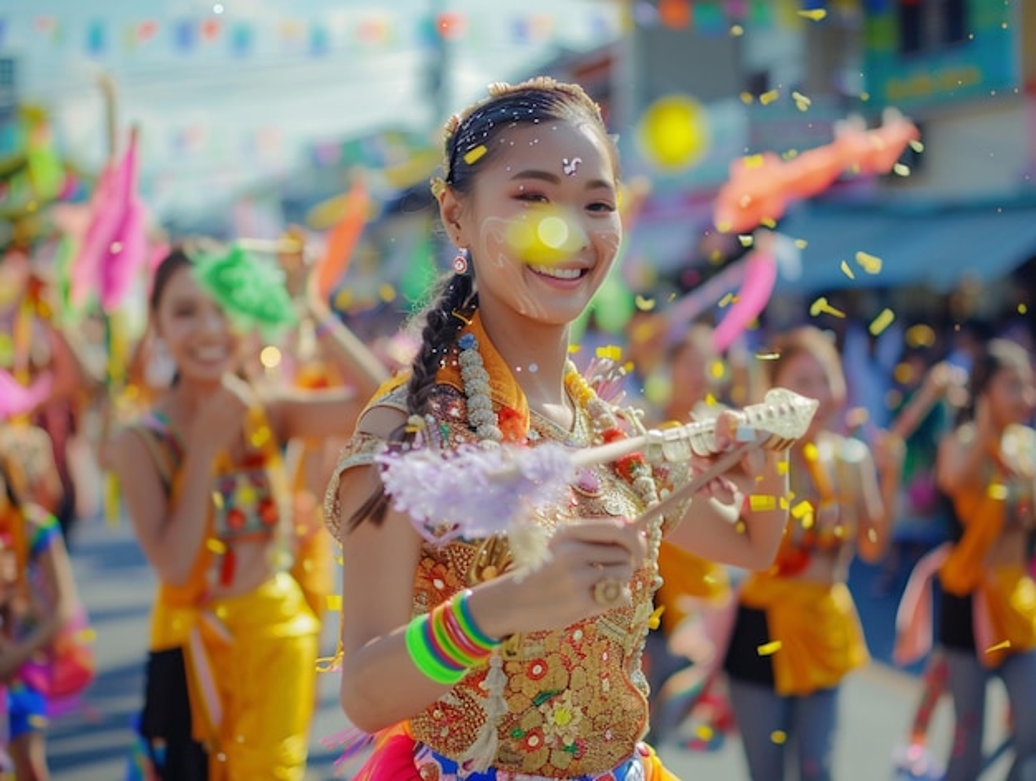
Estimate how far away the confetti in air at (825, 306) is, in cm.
264.5
